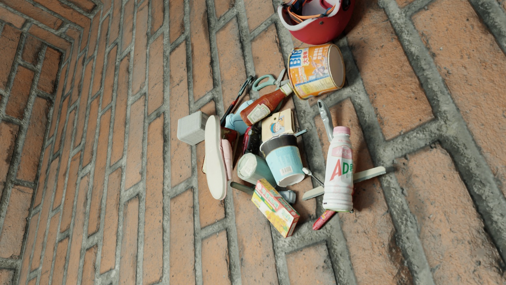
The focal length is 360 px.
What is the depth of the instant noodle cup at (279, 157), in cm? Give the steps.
Edge pixels: (276, 136), (292, 185)
Physical size across the line of sight: about 14.2 cm
Size in the image = sqrt((292 - 276)^2 + (185 - 136)^2) = 52 px
Depth = focal length * physical size / size in the image = 360 * 14.2 / 52 = 98.3 cm
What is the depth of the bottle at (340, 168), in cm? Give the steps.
Edge pixels: (339, 126), (337, 211)
Physical size across the line of sight: about 19.9 cm
Size in the image = sqrt((339 - 337)^2 + (211 - 126)^2) = 85 px
Depth = focal length * physical size / size in the image = 360 * 19.9 / 85 = 84.3 cm
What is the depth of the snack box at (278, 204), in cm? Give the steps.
Edge pixels: (255, 185), (294, 229)
Physical size across the line of sight: about 15.8 cm
Size in the image = sqrt((294 - 255)^2 + (229 - 185)^2) = 59 px
Depth = focal length * physical size / size in the image = 360 * 15.8 / 59 = 96.4 cm
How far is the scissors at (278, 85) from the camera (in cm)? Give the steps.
Edge pixels: (285, 68), (273, 112)
Physical size across the line of sight: about 14.9 cm
Size in the image = sqrt((285 - 273)^2 + (112 - 68)^2) = 46 px
Depth = focal length * physical size / size in the image = 360 * 14.9 / 46 = 116.6 cm
